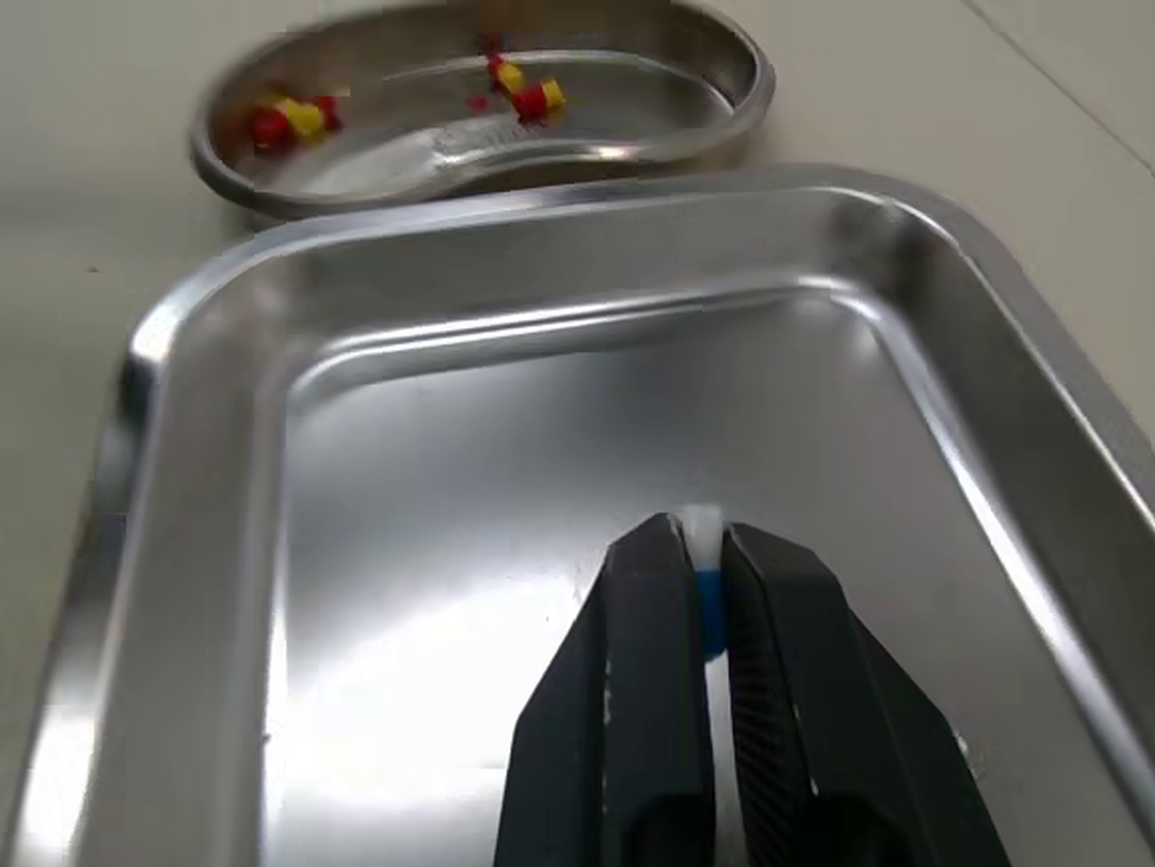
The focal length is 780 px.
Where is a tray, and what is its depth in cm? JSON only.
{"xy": [667, 91], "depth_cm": 29.6}
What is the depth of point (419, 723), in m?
0.159
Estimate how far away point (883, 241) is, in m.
0.220
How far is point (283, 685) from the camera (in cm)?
16.1
